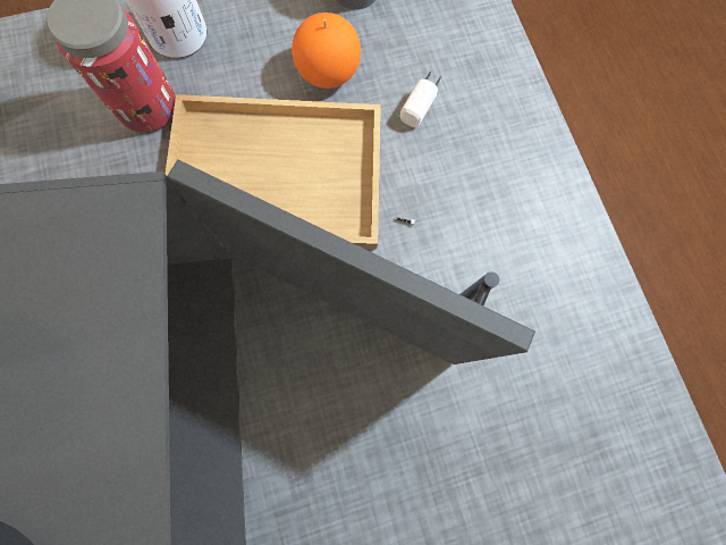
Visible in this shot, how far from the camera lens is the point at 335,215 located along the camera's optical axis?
1.601 feet

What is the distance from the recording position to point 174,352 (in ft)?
1.459

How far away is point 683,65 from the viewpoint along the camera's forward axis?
127.9cm

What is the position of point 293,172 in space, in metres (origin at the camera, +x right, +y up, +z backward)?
(-0.075, 0.108, -0.497)

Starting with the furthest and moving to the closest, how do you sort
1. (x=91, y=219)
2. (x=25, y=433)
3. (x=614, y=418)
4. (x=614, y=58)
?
(x=614, y=58)
(x=614, y=418)
(x=91, y=219)
(x=25, y=433)

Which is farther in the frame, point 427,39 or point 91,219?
point 427,39

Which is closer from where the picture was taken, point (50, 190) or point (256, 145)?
point (50, 190)

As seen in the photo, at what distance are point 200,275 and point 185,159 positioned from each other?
13.1cm

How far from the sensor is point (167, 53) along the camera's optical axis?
517 mm

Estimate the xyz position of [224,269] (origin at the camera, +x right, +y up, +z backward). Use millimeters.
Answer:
(-140, 3, -466)

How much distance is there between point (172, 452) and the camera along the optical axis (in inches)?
16.69

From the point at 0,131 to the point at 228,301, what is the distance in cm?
31.6

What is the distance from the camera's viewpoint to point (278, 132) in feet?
1.665

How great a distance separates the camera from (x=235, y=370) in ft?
1.455

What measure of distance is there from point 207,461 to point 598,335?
40.2 centimetres

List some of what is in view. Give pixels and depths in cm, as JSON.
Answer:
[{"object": "jar", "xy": [112, 60], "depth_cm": 39.6}, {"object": "tray", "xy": [288, 156], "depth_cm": 50.1}, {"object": "charger", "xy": [419, 102], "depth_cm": 49.6}]

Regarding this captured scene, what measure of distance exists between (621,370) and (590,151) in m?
0.908

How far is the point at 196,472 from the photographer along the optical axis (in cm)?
42.1
